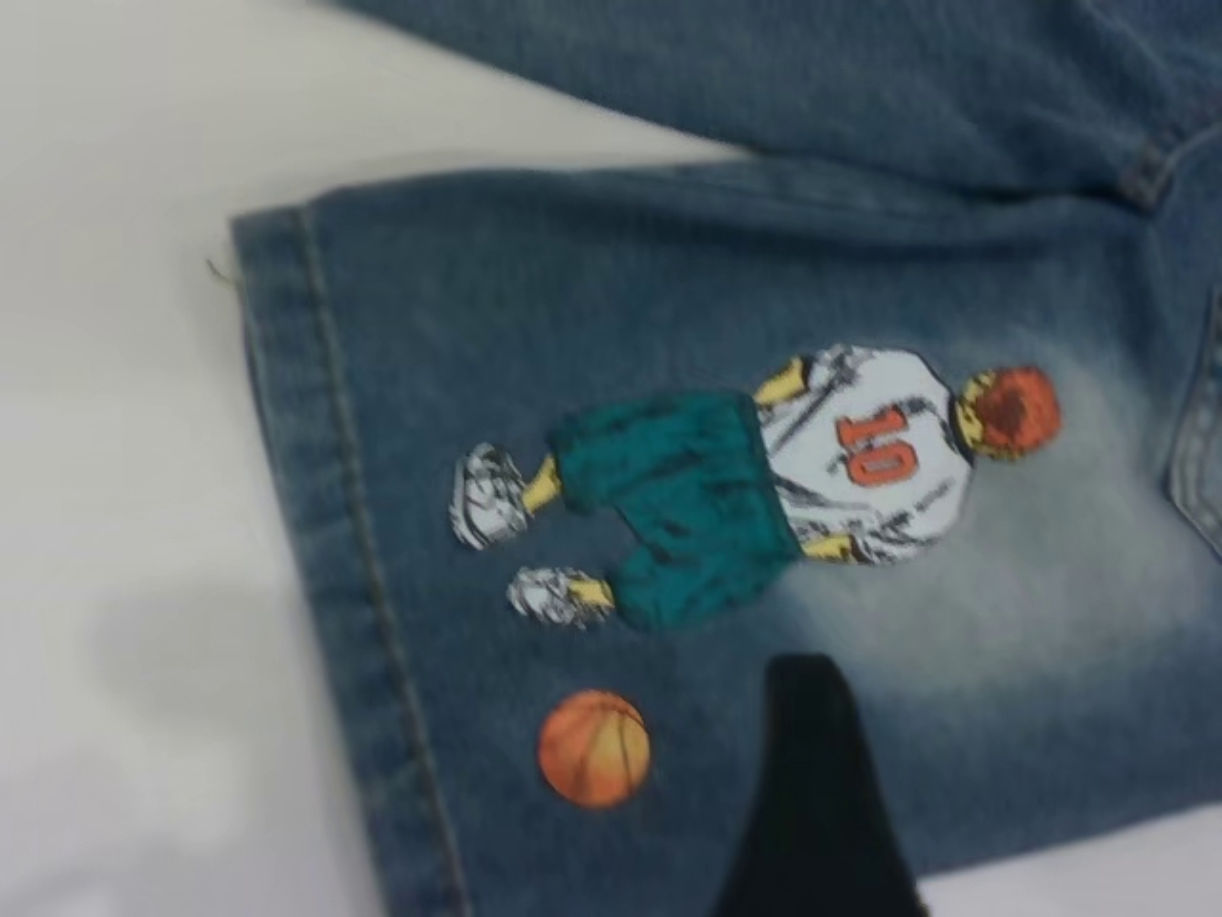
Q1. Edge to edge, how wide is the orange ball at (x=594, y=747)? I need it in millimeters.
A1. About 25 millimeters.

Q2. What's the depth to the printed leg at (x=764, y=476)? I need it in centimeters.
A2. About 28.2 centimeters.

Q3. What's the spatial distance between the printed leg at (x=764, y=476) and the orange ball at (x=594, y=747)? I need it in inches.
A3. About 3.0 inches.

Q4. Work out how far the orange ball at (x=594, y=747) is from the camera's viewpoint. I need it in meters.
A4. About 0.262 meters.

